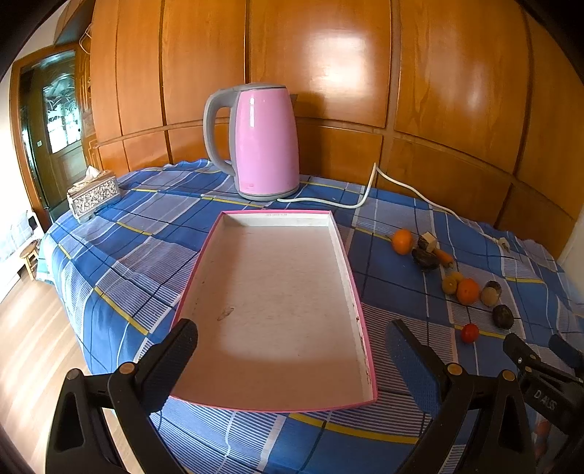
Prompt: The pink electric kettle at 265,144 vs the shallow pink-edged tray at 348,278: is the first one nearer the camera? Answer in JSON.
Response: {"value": false}

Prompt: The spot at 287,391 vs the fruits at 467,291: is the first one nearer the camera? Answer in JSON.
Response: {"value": true}

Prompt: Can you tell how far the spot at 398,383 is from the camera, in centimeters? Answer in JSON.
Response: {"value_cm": 17.6}

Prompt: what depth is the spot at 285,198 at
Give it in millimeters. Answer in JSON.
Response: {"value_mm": 465}

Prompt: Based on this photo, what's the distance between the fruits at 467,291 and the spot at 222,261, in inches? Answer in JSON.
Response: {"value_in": 14.0}

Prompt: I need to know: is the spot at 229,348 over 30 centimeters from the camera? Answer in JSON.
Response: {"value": false}

